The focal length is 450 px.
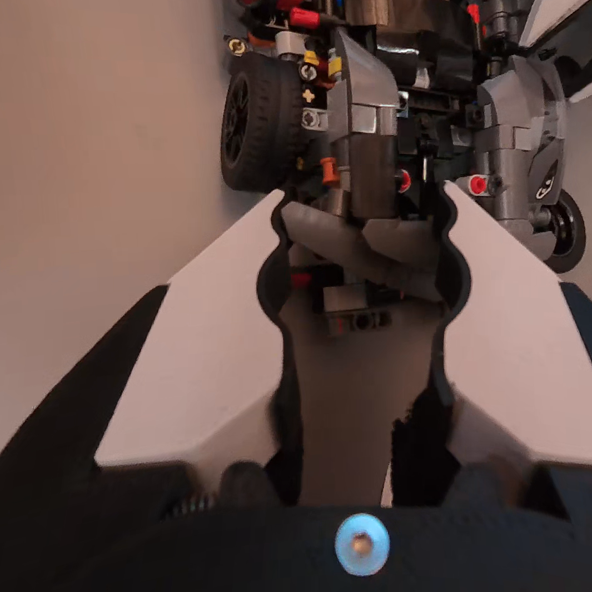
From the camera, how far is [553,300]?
82mm

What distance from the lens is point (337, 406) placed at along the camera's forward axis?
164 mm

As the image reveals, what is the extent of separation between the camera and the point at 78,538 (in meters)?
0.063

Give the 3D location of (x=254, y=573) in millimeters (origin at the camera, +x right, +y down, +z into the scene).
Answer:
(-3, 28, 53)

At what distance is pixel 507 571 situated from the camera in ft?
0.159

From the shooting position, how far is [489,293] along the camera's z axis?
0.085 metres

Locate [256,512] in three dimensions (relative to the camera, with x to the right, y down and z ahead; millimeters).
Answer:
(-4, 24, 57)

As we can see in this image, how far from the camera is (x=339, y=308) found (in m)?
0.146

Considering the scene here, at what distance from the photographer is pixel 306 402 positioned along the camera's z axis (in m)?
0.161

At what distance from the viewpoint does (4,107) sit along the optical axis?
0.467 ft

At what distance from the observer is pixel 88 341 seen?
0.474ft

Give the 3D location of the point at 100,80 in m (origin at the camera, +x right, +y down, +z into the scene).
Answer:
(-0.062, -0.072, 0.150)
